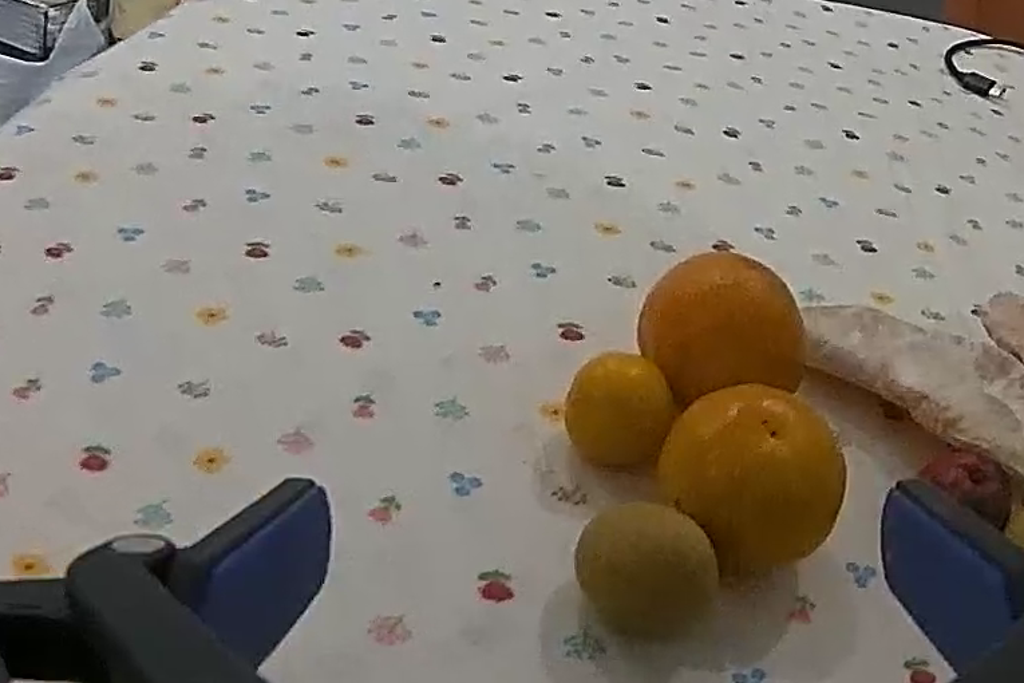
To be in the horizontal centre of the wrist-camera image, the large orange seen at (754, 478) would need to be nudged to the left.
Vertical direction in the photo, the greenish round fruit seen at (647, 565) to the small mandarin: up.
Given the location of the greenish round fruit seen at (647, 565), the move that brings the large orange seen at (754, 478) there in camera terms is 2.2 centimetres left, 1.4 centimetres down and 1.3 centimetres back.
